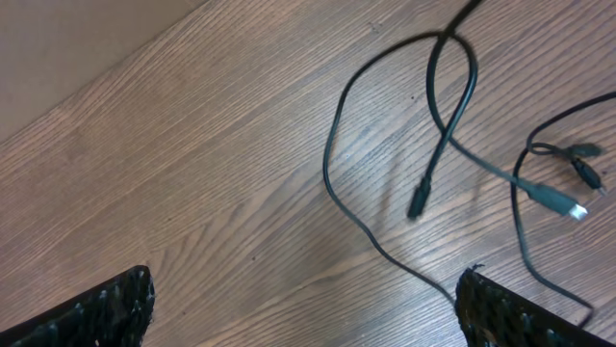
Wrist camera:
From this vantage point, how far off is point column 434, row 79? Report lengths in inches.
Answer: 14.3
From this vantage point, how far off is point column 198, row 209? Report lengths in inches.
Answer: 15.6
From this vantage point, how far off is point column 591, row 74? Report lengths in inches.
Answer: 13.3
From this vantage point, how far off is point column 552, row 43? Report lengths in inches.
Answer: 13.6
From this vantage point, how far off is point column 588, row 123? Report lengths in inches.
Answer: 13.2
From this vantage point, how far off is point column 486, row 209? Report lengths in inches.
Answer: 13.6
